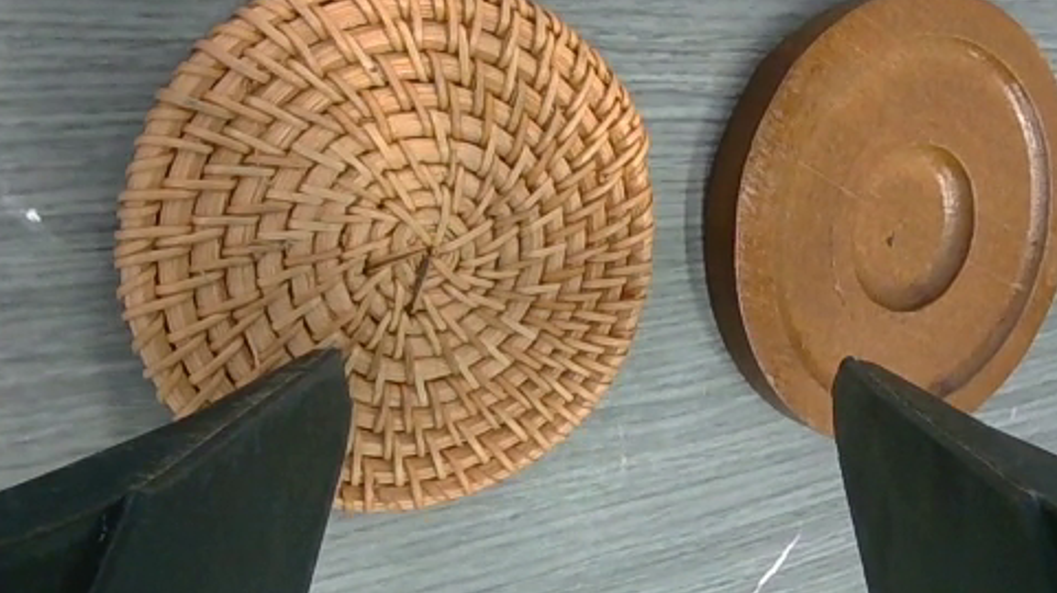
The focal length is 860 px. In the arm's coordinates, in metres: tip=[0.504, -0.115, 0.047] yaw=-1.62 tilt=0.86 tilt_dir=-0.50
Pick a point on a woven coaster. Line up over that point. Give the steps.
Woven coaster: at (392, 168)
Where the gripper would land: (538, 345)
Error right in the picture ≈ -0.028 m
Error up in the picture ≈ 0.035 m
Picture right, in the arm's axes = (cos(yaw), sin(yaw)) = (cos(-1.62), sin(-1.62)) = (-0.049, -0.999)
Picture up, in the arm's axes = (-sin(yaw), cos(yaw)) = (0.999, -0.049)
Move = error right * picture right + error up * picture up = -0.028 * (-0.049, -0.999) + 0.035 * (0.999, -0.049) = (0.036, 0.026) m
Goal = tip + move = (0.504, -0.115) + (0.036, 0.026) = (0.540, -0.089) m
Length of the move = sqrt(0.036^2 + 0.026^2) = 0.044 m
Already lined up (within 0.02 m)? 0.044 >= 0.02, so no
